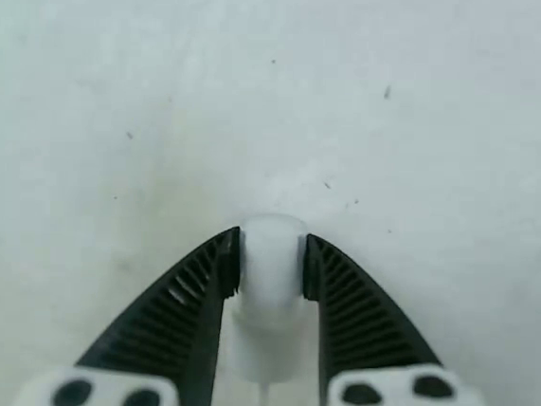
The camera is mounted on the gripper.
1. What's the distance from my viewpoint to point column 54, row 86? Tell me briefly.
Looks like 14.2 centimetres.
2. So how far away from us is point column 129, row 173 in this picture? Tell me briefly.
Depth: 14.6 centimetres.
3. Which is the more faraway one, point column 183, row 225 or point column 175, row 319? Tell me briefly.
Probably point column 183, row 225.
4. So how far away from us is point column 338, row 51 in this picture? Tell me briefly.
12.2 centimetres, roughly.
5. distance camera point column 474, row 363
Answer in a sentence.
I'd say 14.3 centimetres.
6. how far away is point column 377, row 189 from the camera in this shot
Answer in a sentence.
That's 13.1 centimetres.
